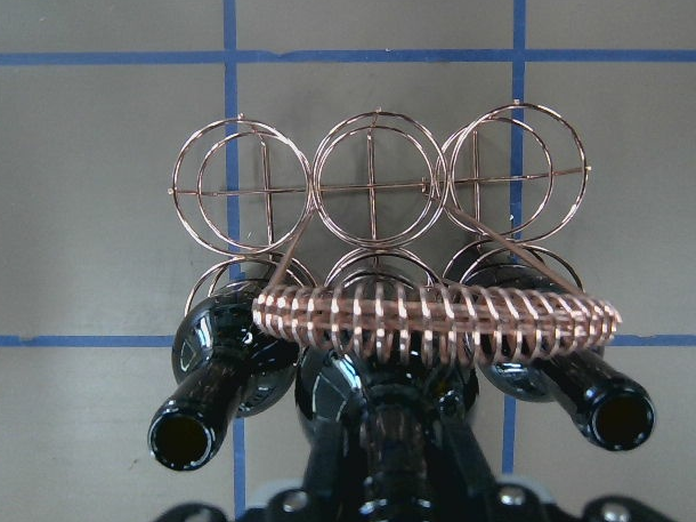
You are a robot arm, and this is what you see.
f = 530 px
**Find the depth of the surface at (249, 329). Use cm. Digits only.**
27.8

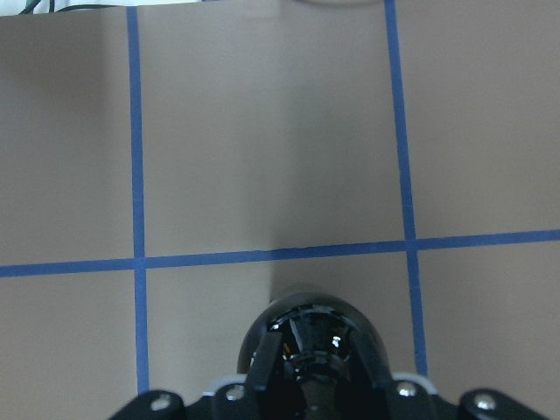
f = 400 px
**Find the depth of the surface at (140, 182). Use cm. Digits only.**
36.3

